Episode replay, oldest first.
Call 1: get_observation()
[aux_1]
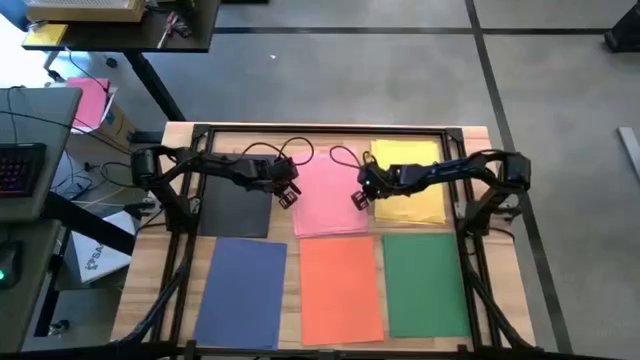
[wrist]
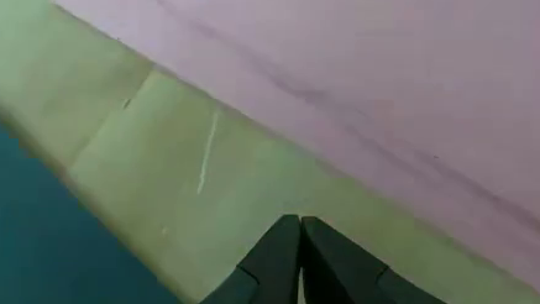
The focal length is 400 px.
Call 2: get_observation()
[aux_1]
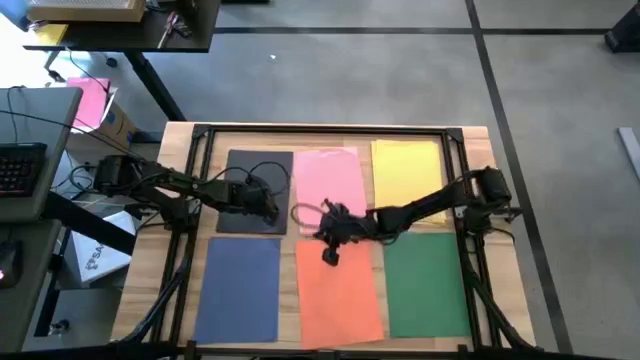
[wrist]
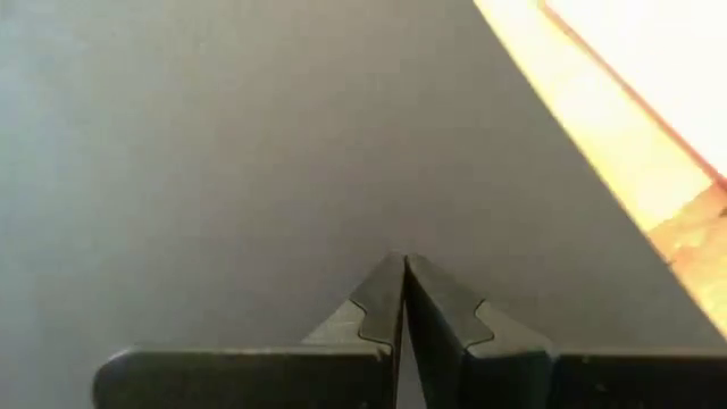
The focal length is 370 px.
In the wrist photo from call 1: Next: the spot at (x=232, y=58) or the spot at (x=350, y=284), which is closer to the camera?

spot at (x=350, y=284)

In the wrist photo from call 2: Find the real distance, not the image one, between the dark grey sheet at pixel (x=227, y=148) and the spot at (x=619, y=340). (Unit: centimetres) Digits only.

14.0

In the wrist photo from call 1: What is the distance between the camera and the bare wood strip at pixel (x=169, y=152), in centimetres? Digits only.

12.2

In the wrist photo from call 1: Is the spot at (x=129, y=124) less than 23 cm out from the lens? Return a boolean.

true

